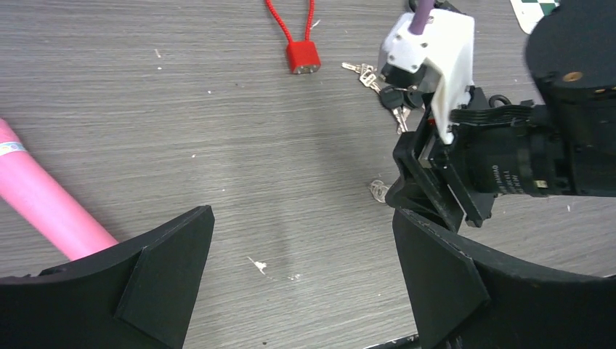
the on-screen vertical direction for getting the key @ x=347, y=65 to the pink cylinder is down
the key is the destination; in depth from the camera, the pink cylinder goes farther
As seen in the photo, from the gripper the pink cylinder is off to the left.
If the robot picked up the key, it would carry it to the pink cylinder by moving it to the left in the frame.
